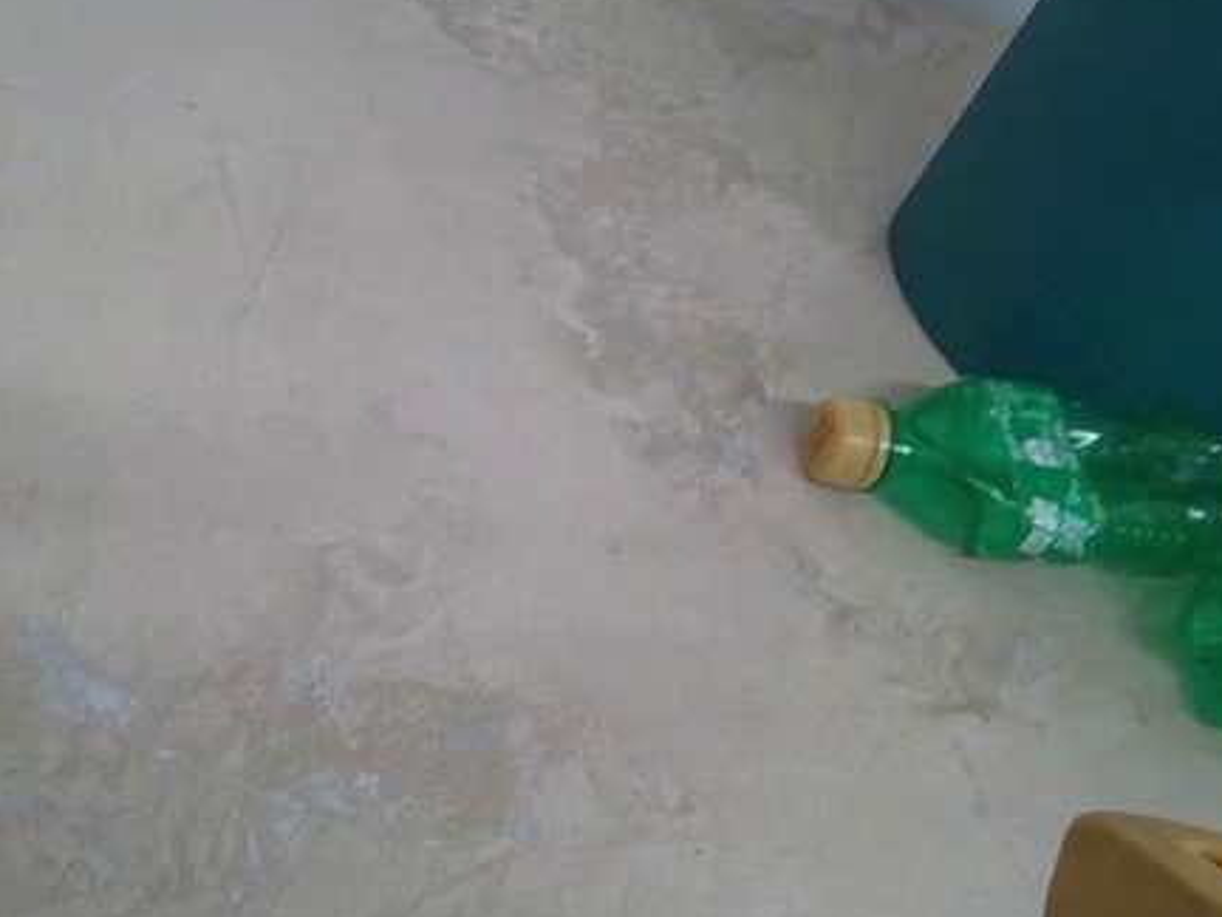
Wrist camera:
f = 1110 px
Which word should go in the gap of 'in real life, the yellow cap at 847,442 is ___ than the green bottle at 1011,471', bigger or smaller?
smaller
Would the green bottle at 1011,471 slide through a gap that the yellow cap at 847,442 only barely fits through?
no
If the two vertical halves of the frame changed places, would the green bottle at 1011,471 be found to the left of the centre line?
yes
